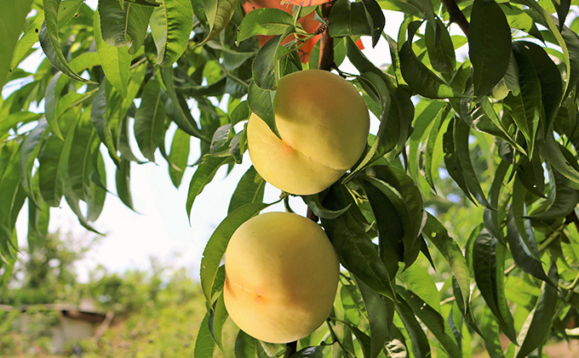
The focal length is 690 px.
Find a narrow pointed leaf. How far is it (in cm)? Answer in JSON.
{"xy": [492, 280], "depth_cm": 60.2}
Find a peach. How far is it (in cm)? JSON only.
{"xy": [279, 277], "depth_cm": 41.4}
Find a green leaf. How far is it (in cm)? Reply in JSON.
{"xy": [355, 246], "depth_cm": 42.8}
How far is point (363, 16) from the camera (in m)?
0.415
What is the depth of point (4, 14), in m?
0.295
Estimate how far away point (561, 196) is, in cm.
54.6
